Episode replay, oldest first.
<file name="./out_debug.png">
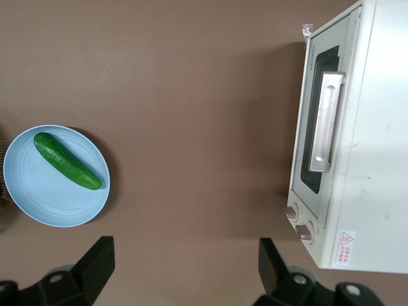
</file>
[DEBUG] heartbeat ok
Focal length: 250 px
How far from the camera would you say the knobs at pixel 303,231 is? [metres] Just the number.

0.393

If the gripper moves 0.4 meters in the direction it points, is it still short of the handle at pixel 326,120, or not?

Nope.

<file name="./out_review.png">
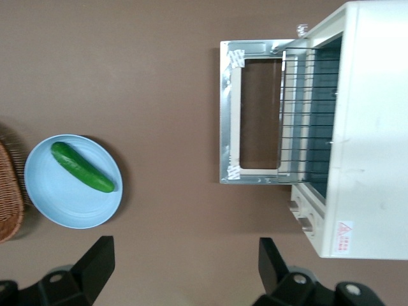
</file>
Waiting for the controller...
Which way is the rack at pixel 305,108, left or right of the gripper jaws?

right

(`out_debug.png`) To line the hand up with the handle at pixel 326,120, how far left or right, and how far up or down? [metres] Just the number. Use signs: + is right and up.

[0.165, 0.074]

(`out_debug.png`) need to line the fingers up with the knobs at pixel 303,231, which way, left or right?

right

